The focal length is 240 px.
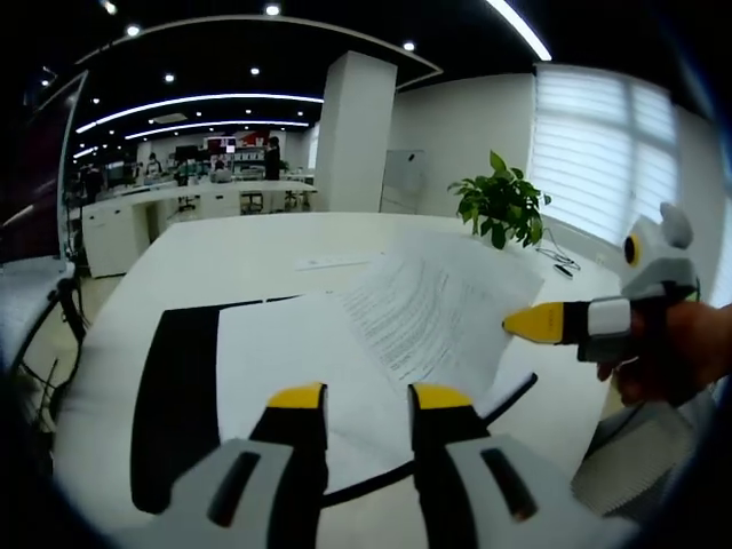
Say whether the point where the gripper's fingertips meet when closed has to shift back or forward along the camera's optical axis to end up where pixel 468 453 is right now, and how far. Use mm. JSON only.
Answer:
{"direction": "back", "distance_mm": 67}

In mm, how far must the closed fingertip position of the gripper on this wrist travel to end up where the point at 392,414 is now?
118

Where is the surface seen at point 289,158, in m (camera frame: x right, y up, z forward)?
(-2.256, 3.324, 6.075)

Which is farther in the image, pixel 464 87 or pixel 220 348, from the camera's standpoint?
pixel 464 87

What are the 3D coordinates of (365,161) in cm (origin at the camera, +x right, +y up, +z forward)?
(-4.1, 139.3, 275.3)

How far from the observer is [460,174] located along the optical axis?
2656mm

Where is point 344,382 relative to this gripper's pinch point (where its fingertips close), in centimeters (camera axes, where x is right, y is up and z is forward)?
(-2.9, -5.6, 12.1)

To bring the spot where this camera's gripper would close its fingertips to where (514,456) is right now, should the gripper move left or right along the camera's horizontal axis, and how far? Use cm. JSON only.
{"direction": "right", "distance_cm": 3.7}

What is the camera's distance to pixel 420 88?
2.96 metres

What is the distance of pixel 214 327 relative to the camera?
284mm

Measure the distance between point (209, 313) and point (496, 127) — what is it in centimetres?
303.6

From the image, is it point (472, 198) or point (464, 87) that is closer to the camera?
point (472, 198)

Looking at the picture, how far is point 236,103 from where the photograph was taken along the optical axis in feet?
13.34

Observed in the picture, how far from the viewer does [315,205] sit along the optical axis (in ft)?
10.00

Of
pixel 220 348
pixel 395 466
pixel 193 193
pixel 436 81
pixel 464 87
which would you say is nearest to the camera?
pixel 395 466

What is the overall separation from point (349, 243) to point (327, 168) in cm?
234.3

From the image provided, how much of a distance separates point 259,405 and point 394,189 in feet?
12.60

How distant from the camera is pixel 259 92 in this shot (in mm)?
3334

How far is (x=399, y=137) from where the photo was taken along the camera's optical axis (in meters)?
3.46

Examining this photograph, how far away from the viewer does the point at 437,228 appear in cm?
109.4

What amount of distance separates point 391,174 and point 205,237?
10.964ft

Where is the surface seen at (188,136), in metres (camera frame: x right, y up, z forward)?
(-5.122, 3.910, 4.526)

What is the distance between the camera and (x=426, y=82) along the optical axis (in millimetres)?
2803

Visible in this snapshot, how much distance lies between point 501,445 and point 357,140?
301.5 cm

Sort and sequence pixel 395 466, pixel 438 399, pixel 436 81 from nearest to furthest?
pixel 438 399, pixel 395 466, pixel 436 81

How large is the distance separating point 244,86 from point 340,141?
3.03 metres

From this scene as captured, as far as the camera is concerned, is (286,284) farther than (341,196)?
No
